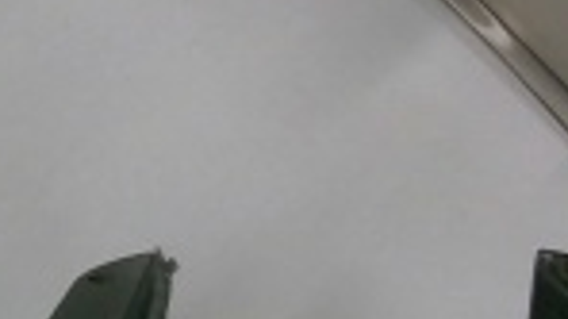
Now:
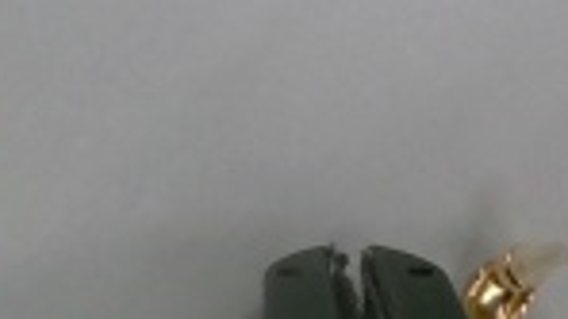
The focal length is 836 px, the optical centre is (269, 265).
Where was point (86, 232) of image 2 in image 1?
out of view
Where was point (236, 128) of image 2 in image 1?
out of view
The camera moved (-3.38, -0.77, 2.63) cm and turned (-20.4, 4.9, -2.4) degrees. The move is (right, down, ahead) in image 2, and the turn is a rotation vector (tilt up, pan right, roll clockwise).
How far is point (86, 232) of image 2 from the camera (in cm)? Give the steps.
Match in image 1: out of view, so can't triangulate
Depth ≈ 11.2 cm
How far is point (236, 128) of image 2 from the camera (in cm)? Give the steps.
Match in image 1: out of view, so can't triangulate
Depth ≈ 11.6 cm
